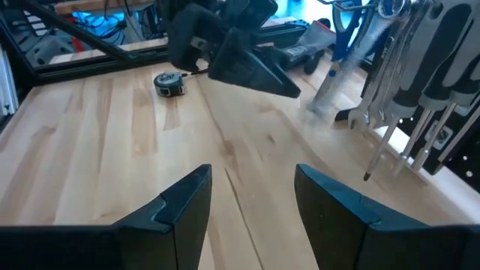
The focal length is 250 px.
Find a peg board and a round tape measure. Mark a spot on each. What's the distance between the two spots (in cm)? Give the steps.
Peg board: at (470, 156), depth ≈ 26.6 cm
Round tape measure: at (169, 83), depth ≈ 48.2 cm
Gap in the image plane ≈ 41.2 cm
Depth gap = 48.2 − 26.6 = 21.6 cm
Total distance = √(gap in the image plane² + depth gap²) = √(41.2² + 21.6²) = 46.5 cm
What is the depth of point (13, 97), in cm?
49.6
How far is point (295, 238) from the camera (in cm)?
26.5
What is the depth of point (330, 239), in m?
0.076
